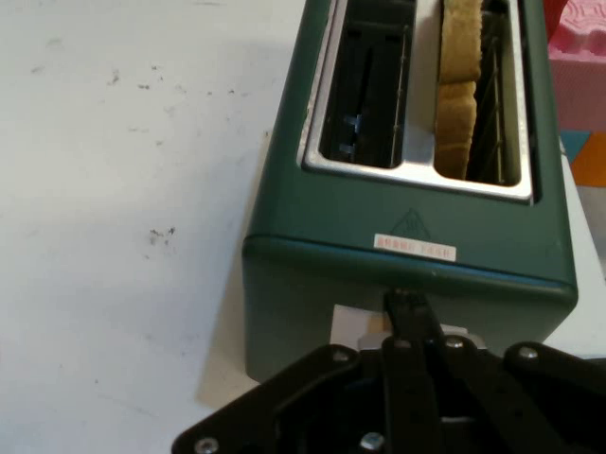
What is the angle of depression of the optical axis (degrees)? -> 57°
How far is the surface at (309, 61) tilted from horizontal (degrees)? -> 7°
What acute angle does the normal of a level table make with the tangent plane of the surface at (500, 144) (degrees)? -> 5°
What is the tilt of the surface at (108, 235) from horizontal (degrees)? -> 0°
